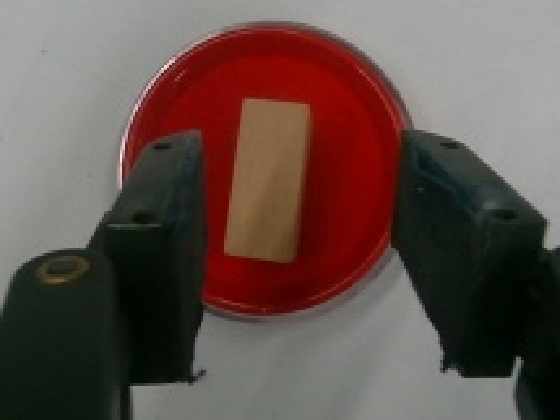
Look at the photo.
**Question:** Determine the additional camera distance of point (524, 35) over point (519, 259). I need it in cm.
**Answer:** 8.0

**Question:** how far is it point (355, 129) to point (496, 1)
I need it in cm.
**Answer:** 5.7

**Question:** Find the distance between point (358, 103) and point (238, 50). I need it in cm.
**Answer:** 3.5

**Question:** depth of point (355, 129)
I need it in cm.
**Answer:** 14.9

**Question:** What's the depth to point (136, 191) (cm)?
**Answer:** 8.7

